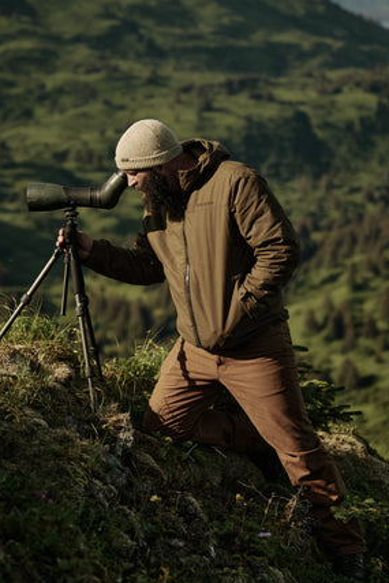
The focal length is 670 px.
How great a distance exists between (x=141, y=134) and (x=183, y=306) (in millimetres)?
1416

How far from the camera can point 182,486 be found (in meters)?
5.32

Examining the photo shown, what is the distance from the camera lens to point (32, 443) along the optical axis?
4671 millimetres

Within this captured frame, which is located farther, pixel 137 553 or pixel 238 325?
pixel 238 325

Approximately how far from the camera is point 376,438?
9.05 m

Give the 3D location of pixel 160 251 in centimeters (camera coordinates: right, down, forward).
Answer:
(-29, -34, 570)

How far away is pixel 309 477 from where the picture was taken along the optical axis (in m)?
5.42

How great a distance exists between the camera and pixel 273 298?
524 centimetres

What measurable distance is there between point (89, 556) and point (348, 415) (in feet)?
13.1

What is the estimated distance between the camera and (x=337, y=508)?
534cm

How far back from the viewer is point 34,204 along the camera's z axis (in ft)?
18.4

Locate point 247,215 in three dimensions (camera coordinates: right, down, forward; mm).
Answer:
(401, -579, 5106)

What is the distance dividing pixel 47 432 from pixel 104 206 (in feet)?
6.30

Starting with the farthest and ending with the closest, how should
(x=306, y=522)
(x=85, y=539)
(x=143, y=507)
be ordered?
(x=306, y=522), (x=143, y=507), (x=85, y=539)

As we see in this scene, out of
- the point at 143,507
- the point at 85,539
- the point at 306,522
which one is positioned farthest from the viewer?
the point at 306,522

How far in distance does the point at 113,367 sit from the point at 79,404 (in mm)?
1158

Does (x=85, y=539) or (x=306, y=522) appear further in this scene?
(x=306, y=522)

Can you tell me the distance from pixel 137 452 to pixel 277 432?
43.9 inches

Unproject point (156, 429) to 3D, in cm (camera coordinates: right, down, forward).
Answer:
(-33, 117, 575)

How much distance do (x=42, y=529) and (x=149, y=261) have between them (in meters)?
2.85

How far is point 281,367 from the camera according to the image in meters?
5.38

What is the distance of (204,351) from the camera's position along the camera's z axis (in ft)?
18.4
